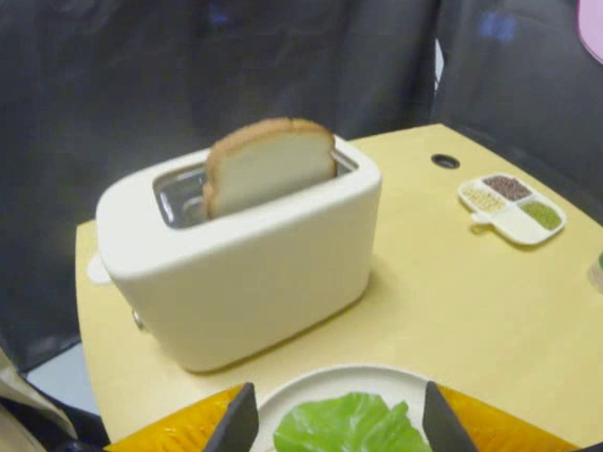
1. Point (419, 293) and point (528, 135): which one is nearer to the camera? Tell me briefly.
The nearer one is point (419, 293).
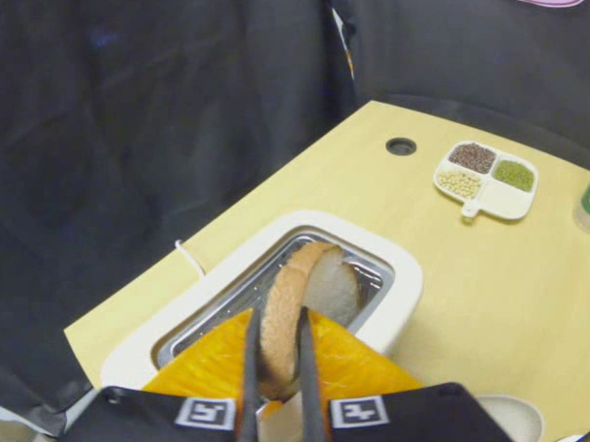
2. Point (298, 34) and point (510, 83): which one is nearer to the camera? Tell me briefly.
The nearer one is point (510, 83).
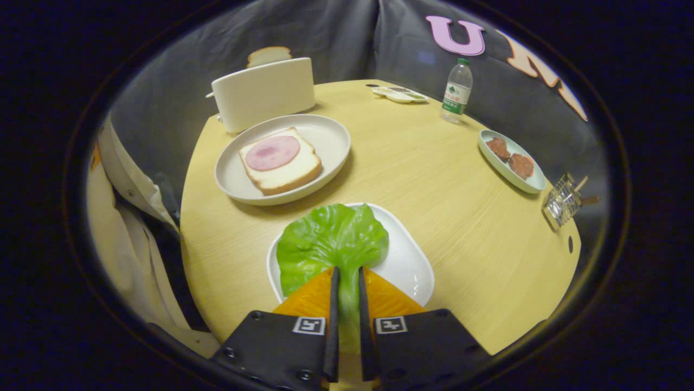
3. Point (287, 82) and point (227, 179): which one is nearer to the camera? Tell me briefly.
The nearer one is point (227, 179).
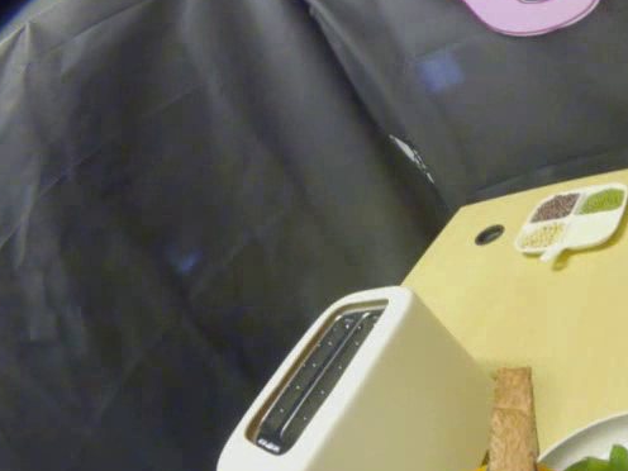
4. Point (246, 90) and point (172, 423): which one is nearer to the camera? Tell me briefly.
The nearer one is point (172, 423).
